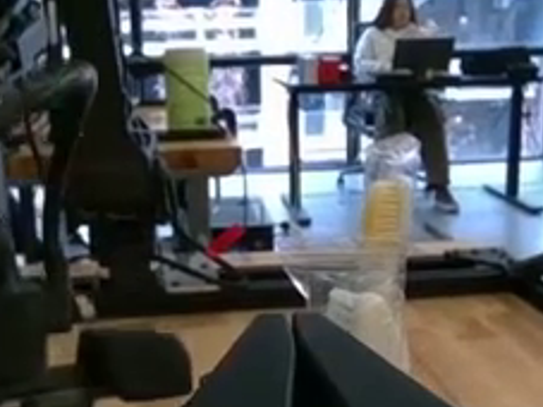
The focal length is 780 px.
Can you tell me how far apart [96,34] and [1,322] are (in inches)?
14.07

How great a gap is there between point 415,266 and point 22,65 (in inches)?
20.41

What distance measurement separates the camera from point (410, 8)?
4.35 m

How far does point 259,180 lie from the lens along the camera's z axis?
4.57 m

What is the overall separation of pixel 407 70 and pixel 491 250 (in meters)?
3.32

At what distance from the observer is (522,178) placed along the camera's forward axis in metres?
4.70

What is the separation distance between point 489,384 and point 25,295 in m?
0.39

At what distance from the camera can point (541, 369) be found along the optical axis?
586mm

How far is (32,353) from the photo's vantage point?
0.29 m

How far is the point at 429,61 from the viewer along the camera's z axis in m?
4.03

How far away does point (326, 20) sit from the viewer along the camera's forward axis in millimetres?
4622

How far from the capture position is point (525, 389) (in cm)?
55.6

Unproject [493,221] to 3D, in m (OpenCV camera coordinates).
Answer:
(1.073, 0.088, 3.850)

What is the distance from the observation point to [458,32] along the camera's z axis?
4.71 m

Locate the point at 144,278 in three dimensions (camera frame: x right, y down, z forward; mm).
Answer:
(-116, 69, 704)

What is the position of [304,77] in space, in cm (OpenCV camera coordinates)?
(18.1, -70.9, 445.4)

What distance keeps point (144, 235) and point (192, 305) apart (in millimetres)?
77
